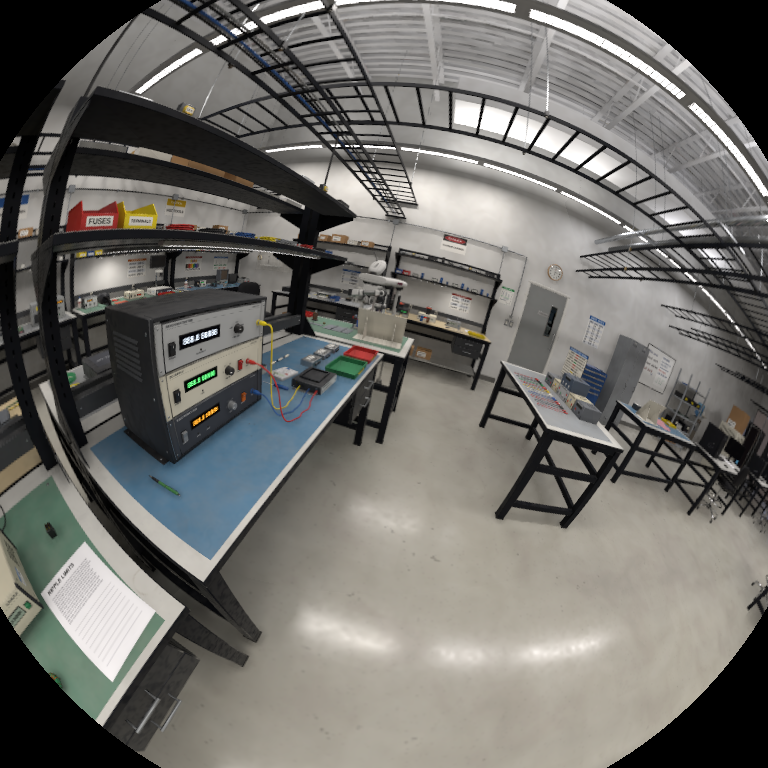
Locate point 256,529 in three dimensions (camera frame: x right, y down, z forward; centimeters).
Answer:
(-75.2, 85.8, 129.3)

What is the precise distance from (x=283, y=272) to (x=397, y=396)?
3.80 m

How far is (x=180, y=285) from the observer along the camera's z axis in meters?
3.58

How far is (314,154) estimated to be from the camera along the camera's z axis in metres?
3.83

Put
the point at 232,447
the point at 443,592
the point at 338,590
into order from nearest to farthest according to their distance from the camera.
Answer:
the point at 232,447 < the point at 338,590 < the point at 443,592

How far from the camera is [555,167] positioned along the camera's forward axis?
3.03 meters

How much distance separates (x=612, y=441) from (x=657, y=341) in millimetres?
4965

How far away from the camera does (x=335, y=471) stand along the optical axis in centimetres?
193.7

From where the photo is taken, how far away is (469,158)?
285.8cm

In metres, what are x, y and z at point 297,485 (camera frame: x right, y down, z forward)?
(-0.604, 0.709, 1.712)

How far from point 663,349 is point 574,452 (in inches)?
160.50

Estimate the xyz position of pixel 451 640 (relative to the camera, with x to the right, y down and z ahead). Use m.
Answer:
(0.340, 1.291, 0.873)

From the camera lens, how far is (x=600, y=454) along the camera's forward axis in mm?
2947

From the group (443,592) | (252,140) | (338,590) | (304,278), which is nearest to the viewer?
(338,590)

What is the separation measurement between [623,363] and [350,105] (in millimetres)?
7382

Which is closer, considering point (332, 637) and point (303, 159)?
point (332, 637)

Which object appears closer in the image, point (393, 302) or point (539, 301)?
point (393, 302)

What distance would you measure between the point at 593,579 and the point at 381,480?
189.5 cm

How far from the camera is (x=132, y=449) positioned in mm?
582

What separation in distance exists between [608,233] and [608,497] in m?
4.62

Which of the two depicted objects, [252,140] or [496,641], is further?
[252,140]

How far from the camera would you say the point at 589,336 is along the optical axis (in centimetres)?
402.6

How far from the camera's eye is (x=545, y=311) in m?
4.12
